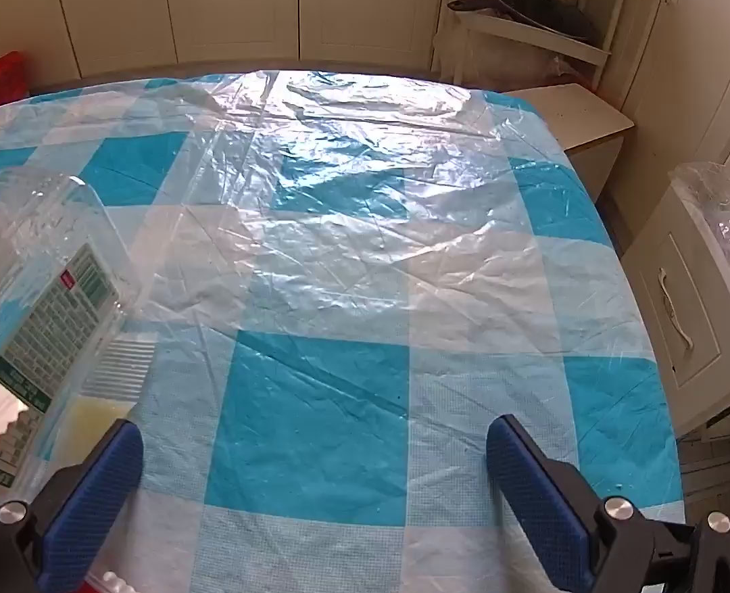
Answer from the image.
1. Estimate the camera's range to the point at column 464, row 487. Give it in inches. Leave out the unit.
4.2
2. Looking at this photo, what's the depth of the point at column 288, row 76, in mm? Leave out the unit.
231
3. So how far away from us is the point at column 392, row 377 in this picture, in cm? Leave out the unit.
12.5
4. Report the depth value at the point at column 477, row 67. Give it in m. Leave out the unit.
0.832
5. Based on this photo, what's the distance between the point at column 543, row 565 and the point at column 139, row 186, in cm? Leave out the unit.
20.5
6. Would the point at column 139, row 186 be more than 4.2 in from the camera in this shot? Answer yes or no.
Yes
